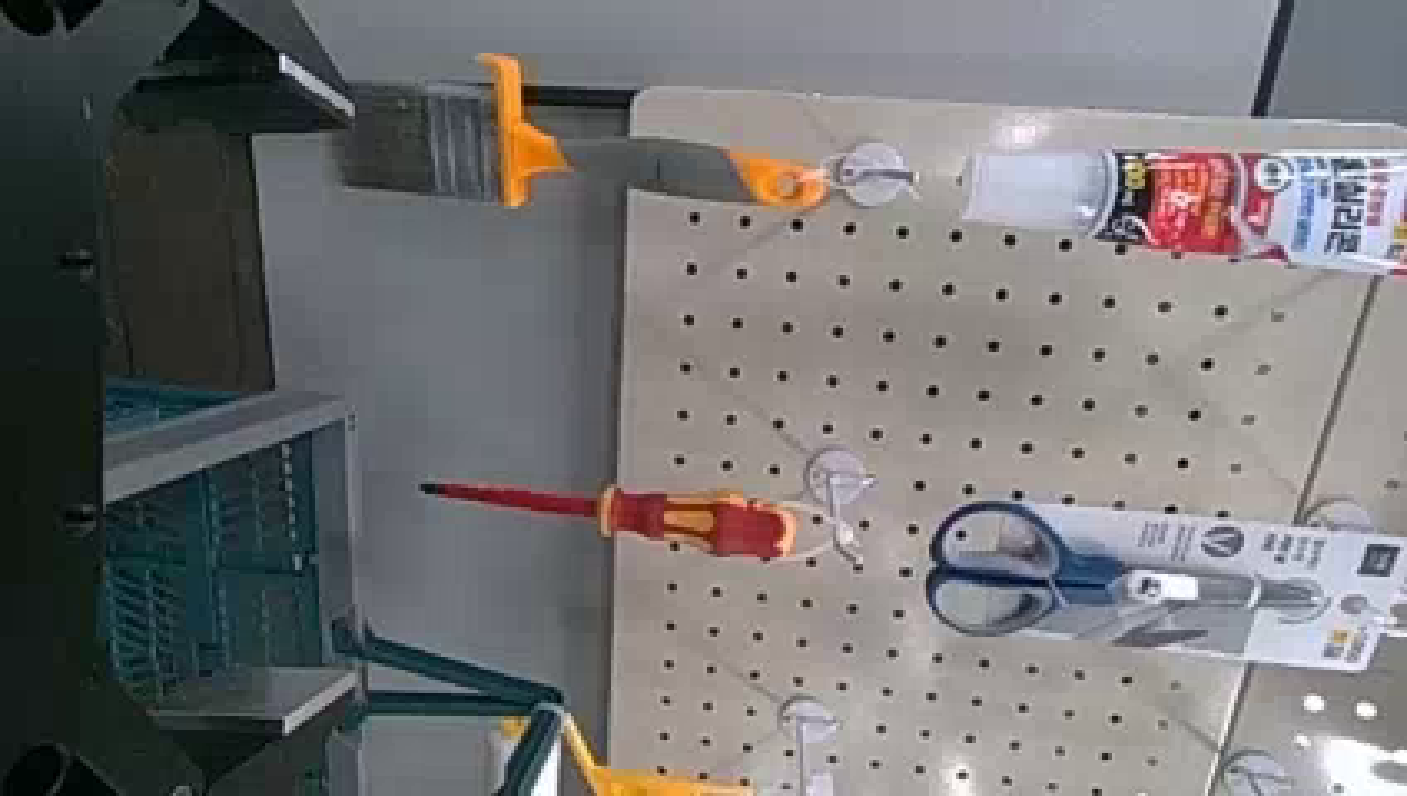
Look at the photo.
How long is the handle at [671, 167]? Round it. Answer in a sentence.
Measured along its longest side, the handle at [671, 167] is about 0.13m.
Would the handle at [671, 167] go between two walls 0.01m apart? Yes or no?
no
